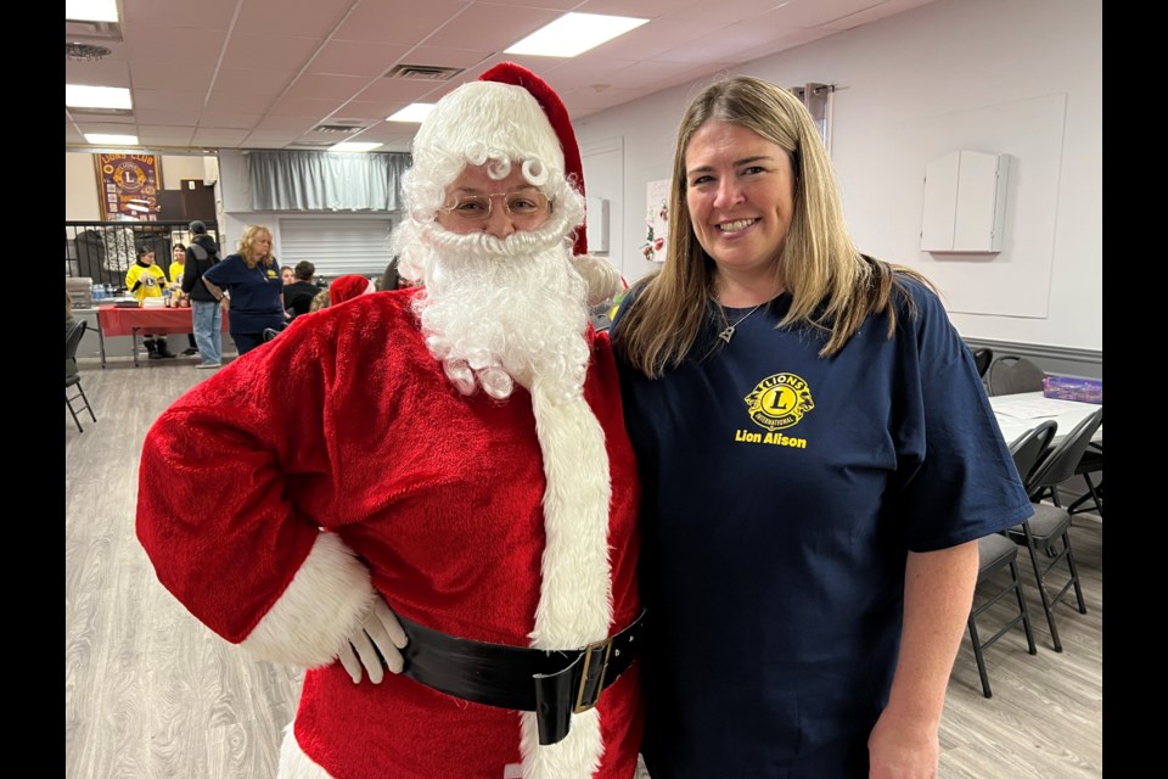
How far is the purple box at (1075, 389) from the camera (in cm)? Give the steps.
Opposite edges: (1042, 386), (1102, 392)
True span ≈ 30.4 cm
Span in the image = √((1102 − 1042)² + (392 − 386)²) = 60 px
Focal length ≈ 780 px
Distance from the camera = focal length × true span / span in the image = 780 × 30.4 / 60 = 395.2 cm
